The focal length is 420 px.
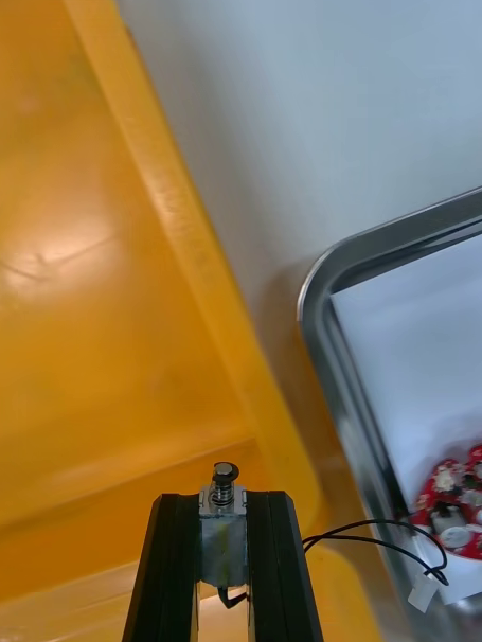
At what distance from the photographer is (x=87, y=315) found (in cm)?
23.1

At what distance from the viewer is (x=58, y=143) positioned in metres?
0.210

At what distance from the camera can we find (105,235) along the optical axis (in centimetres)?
22.0

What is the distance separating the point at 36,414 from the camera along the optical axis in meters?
0.246

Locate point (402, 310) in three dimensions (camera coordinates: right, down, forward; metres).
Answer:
(0.086, -0.005, 0.224)

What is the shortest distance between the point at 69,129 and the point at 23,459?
19.5 cm

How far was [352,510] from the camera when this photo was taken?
25.3 cm

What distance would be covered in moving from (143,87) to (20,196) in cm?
11.2

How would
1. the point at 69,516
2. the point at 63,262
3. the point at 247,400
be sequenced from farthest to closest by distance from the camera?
the point at 69,516 → the point at 63,262 → the point at 247,400

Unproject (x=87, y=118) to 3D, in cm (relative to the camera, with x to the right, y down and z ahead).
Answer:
(-7.8, -10.4, 20.6)

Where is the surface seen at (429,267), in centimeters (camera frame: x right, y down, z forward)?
(9.8, -2.8, 21.8)

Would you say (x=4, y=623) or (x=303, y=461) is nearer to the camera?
(x=303, y=461)

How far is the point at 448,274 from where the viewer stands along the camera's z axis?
219mm

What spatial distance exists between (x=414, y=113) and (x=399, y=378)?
0.137m

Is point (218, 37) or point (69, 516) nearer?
point (218, 37)

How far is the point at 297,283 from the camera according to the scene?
22.5cm

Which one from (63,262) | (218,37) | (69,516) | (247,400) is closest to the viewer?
(247,400)

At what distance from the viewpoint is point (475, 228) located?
21.3 centimetres

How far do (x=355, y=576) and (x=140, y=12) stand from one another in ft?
0.928

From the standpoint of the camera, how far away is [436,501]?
0.241m

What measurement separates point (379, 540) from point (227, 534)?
0.562 feet

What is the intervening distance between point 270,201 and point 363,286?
6.6 centimetres
